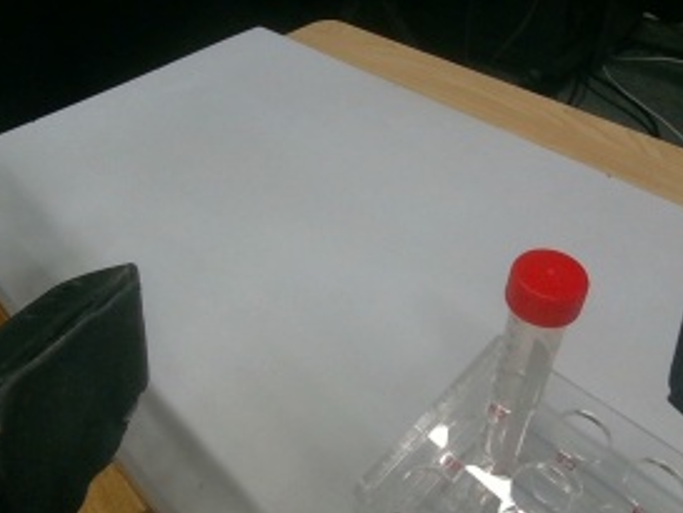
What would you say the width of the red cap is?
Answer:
About 2.0 centimeters
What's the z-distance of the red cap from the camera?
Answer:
About 14.6 centimeters
